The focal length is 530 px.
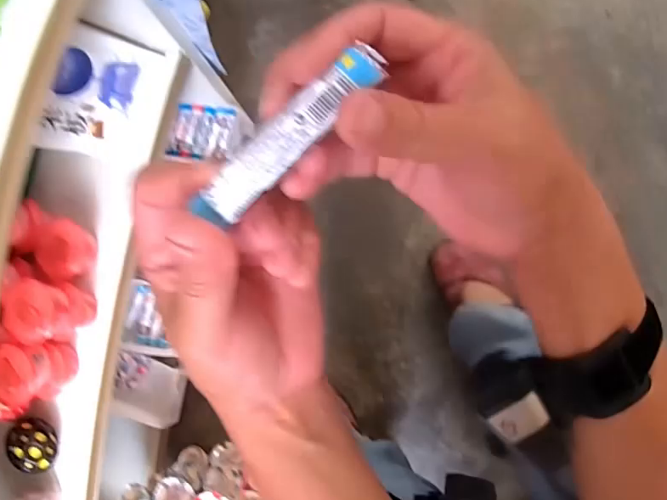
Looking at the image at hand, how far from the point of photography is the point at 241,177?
173mm

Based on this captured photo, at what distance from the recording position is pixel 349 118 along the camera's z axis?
15.8cm

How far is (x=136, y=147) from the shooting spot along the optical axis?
0.514 metres

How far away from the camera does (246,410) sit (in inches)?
9.11

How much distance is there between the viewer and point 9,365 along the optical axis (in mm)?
397

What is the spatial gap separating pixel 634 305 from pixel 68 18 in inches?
15.42

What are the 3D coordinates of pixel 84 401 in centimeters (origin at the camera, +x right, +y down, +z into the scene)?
(-26.2, 15.4, 49.1)

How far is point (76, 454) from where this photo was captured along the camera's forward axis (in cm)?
48.4

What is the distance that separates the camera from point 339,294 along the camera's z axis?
0.778m

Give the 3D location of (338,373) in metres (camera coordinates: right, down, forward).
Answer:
(0.009, 0.184, 0.769)

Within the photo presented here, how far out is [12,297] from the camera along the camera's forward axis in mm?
410

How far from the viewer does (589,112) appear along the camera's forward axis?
2.586ft

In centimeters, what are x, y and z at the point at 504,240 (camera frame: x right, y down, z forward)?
(7.1, -0.5, 21.1)
